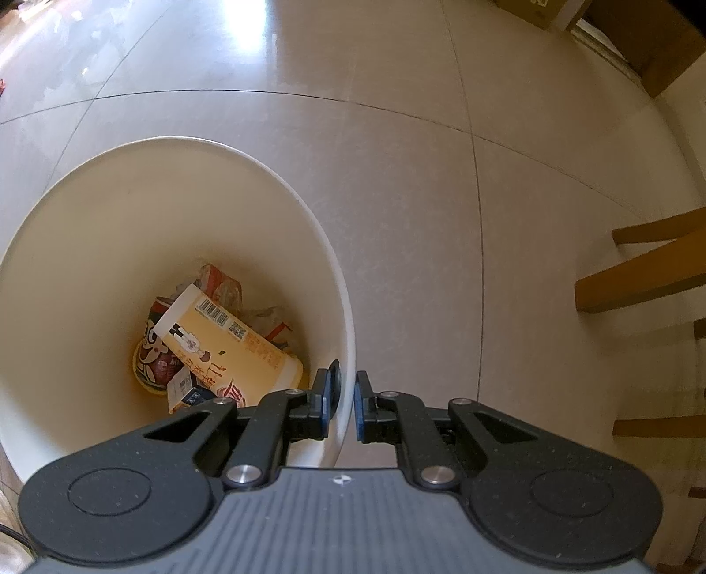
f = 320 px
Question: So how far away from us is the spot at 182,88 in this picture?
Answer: 0.353 m

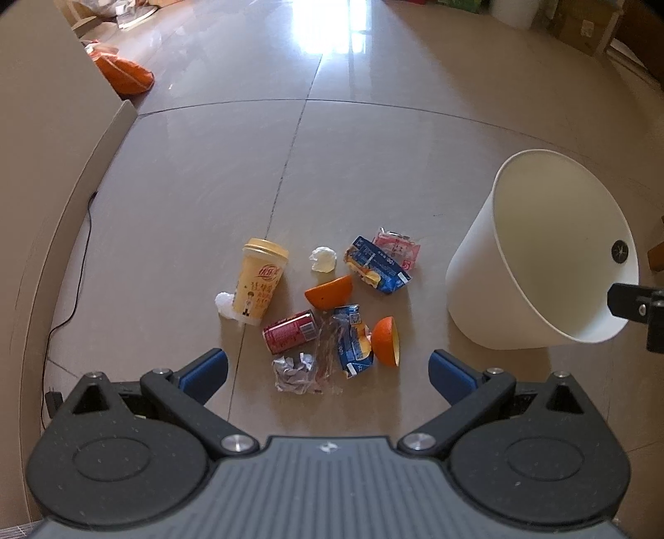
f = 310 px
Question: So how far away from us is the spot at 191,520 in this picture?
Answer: 0.035 m

